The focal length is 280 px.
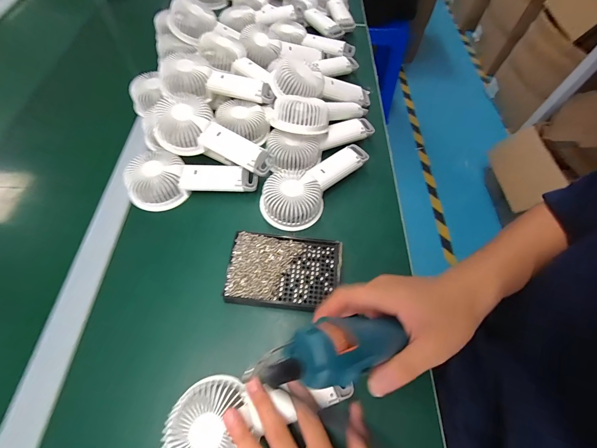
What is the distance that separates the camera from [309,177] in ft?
1.291

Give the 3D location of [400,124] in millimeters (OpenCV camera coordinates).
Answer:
(534, -522, 1473)

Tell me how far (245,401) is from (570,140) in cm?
124.5

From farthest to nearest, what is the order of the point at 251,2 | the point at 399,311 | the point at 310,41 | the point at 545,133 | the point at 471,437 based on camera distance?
1. the point at 545,133
2. the point at 251,2
3. the point at 310,41
4. the point at 471,437
5. the point at 399,311

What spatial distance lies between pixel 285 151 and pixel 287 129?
0.031 m

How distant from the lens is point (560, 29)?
124.5cm

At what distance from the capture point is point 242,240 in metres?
0.359

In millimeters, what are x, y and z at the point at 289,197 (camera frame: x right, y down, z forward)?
(-12, -36, 376)

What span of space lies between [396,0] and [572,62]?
0.899m

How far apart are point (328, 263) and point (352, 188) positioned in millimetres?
145

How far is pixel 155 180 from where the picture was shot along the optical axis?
384 mm

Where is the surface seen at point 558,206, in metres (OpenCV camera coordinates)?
(0.278, -0.018, 0.299)

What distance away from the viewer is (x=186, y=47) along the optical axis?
52.1 centimetres

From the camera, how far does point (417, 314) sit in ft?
0.743

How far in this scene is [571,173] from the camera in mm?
1072

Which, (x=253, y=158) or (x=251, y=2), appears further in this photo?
(x=251, y=2)

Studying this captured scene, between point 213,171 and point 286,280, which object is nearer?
point 286,280

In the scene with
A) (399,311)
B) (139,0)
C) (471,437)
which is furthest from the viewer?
(139,0)

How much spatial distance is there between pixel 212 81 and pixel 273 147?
0.476 ft

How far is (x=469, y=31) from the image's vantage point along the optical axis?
1.840m

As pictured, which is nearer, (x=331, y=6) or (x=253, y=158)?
(x=253, y=158)

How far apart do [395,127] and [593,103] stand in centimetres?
71.8

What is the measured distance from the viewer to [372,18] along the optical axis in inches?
43.38
